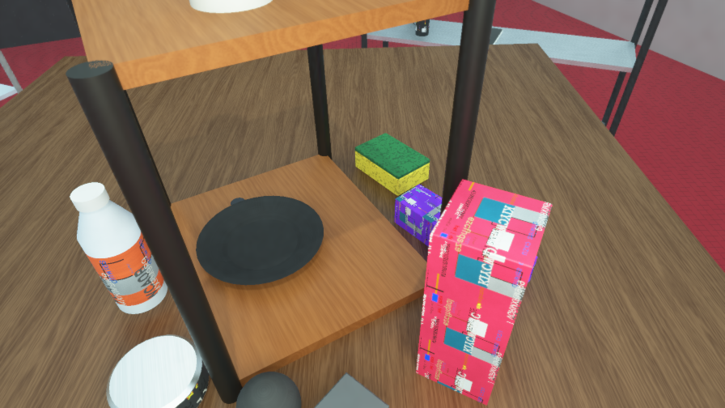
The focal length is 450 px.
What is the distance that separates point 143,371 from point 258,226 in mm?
224

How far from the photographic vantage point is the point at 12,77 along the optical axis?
4.274ft

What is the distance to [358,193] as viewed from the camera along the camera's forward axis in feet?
2.107

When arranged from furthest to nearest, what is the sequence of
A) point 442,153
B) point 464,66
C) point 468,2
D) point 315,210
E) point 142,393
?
point 442,153 → point 315,210 → point 142,393 → point 464,66 → point 468,2

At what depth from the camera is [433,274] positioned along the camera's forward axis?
1.136 feet

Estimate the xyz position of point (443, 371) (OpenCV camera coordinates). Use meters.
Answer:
(0.076, 0.158, 0.421)

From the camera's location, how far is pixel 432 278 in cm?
34.9

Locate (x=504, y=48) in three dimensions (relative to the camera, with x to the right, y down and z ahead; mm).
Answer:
(339, -371, 1070)

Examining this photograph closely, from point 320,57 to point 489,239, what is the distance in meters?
0.402

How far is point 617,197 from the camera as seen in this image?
0.644 meters

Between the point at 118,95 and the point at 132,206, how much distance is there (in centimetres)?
6.9

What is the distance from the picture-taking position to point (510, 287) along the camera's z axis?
315mm

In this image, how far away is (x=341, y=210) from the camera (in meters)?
0.615

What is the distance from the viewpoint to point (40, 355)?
1.549ft

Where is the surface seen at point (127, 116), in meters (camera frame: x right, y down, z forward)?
(-0.124, -0.046, 0.237)

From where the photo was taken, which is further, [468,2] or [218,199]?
[218,199]

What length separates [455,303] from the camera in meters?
0.354

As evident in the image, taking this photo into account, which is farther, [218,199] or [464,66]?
[218,199]

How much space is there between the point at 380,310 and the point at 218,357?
7.09 inches

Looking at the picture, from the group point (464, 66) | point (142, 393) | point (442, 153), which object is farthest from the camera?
point (442, 153)

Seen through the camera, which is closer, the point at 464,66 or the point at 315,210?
the point at 464,66

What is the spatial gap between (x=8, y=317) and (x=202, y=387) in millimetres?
269

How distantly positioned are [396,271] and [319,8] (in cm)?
32.5
